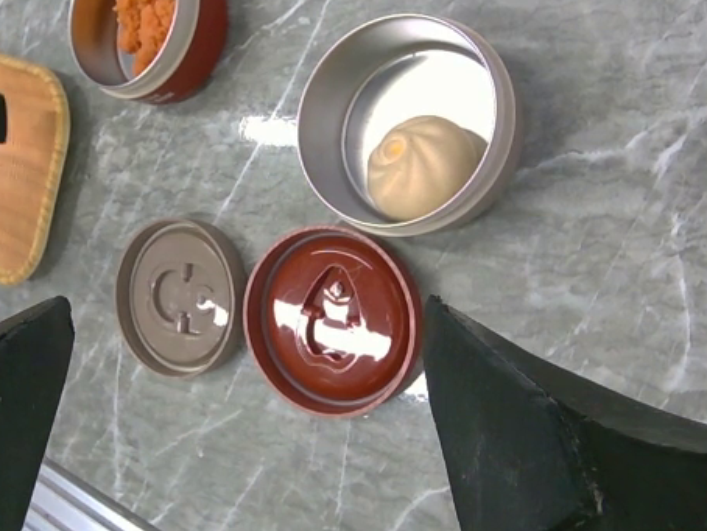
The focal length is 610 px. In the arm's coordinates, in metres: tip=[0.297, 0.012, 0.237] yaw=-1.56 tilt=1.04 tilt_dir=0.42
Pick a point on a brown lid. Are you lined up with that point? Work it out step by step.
Brown lid: pixel (179, 281)
Spot straight below the gripper: (492, 286)
Gap right in the picture ≈ -0.224 m
Gap up in the picture ≈ -0.001 m
Picture right, in the arm's axes = (cos(yaw), sin(yaw)) = (cos(-1.56), sin(-1.56)) = (0.011, -1.000)
Picture up, in the arm's axes = (-sin(yaw), cos(yaw)) = (1.000, 0.011)
Move = gap right × picture right + gap up × picture up = -0.224 × (0.011, -1.000) + (-0.001) × (1.000, 0.011) = (-0.003, 0.224) m
Target = tip + move = (0.297, 0.012) + (-0.003, 0.224) = (0.294, 0.236) m
Length of the move = √((-0.003)² + 0.224²) = 0.224 m
Lined up (within 0.02 m)? 0.224 ≥ 0.02, so no
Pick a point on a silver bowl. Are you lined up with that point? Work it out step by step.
Silver bowl: pixel (407, 66)
Spot straight below the gripper: (492, 286)
Gap right in the picture ≈ -0.043 m
Gap up in the picture ≈ 0.127 m
Picture right, in the arm's axes = (cos(yaw), sin(yaw)) = (cos(-1.56), sin(-1.56)) = (0.011, -1.000)
Picture up, in the arm's axes = (-sin(yaw), cos(yaw)) = (1.000, 0.011)
Move = gap right × picture right + gap up × picture up = -0.043 × (0.011, -1.000) + 0.127 × (1.000, 0.011) = (0.127, 0.044) m
Target = tip + move = (0.297, 0.012) + (0.127, 0.044) = (0.424, 0.056) m
Length of the move = √(0.127² + 0.044²) = 0.134 m
Lined up (within 0.02 m)? 0.134 ≥ 0.02, so no
